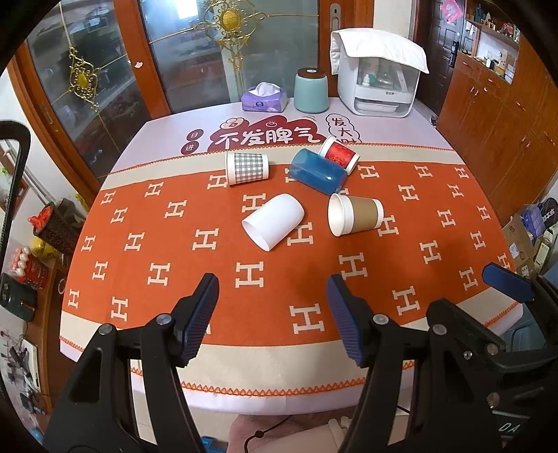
Using depth, how far is the purple tissue box located at (x=264, y=98) from the teal canister located at (x=311, y=91)? 15.4 centimeters
What distance is the purple tissue box located at (x=264, y=98) from the camera at? 62.2 centimeters
Any idea how far the white cup located at (x=274, y=221) is from the brown-sleeved paper cup located at (x=355, y=214)? 13.4 centimeters
Estimate the distance between the camera and the blue plastic cup located at (x=318, y=171). 41.0 centimeters
Can you tell how far the red cup located at (x=339, y=154) is from the camera? 42.9 centimeters
Tell me how far into the scene the white appliance located at (x=379, y=87) sits, measured from the camera. 52.9 centimeters
The teal canister located at (x=311, y=91) is how far from the camera? 56.9 centimeters
